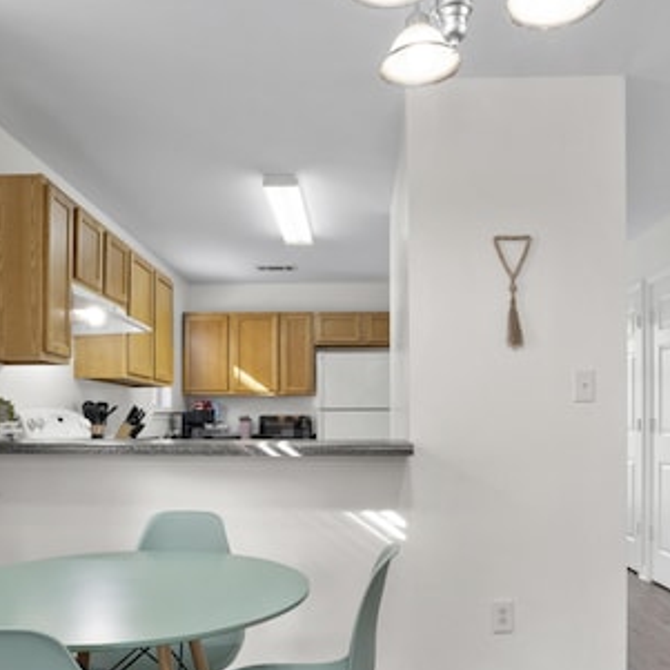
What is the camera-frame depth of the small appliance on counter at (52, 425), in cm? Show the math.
Opposite edges: (22, 424), (90, 424)
Real span across the view ~ 33.5 cm
Span in pixels = 90 - 22 = 68 px
Focal length ~ 670 px
Distance from the camera = focal length * real span / span in pixels = 670 * 33.5 / 68 = 330.1 cm
